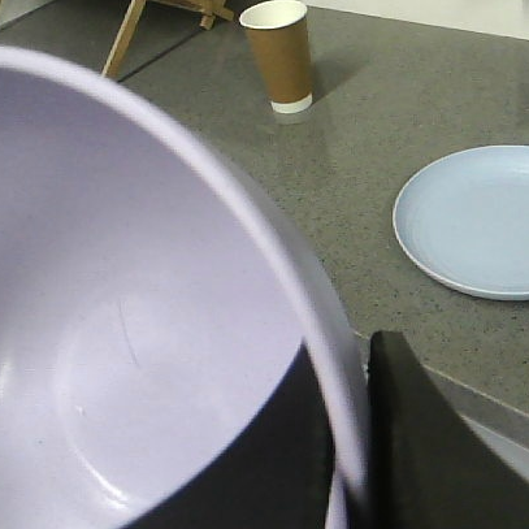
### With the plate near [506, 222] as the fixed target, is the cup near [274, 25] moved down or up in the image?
down

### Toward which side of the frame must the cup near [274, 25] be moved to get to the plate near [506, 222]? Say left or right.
right

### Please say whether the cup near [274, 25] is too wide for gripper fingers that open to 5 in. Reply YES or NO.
NO

